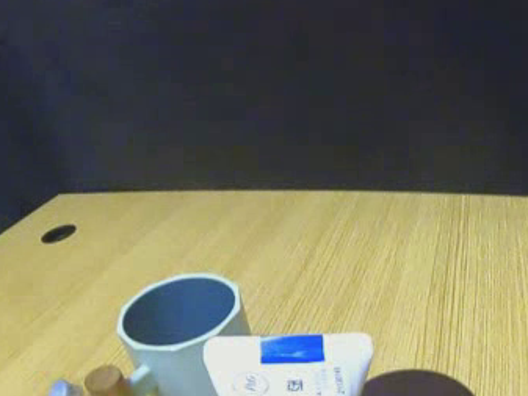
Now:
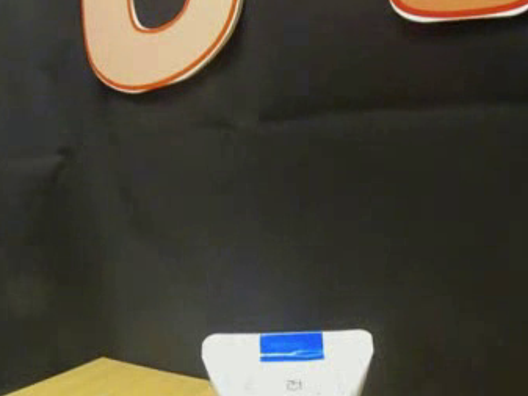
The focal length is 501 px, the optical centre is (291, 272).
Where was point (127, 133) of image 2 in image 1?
[48, 19]
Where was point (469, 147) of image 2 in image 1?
[297, 2]
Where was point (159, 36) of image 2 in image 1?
out of view
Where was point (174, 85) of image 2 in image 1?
out of view
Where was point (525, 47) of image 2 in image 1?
out of view
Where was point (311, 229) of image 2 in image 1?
[197, 69]
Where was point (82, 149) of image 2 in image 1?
[15, 38]
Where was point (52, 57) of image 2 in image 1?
out of view
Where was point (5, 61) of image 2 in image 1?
out of view
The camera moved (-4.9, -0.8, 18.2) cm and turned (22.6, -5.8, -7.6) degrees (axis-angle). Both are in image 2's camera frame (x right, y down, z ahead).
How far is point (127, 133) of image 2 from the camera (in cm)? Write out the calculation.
Match in image 1: (48, 19)
Lens distortion: too large to triangulate
Depth by eye ≈ 53.2 cm
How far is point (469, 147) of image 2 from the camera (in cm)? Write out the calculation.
Match in image 1: (297, 2)
Lens distortion: too large to triangulate
Depth by eye ≈ 35.4 cm
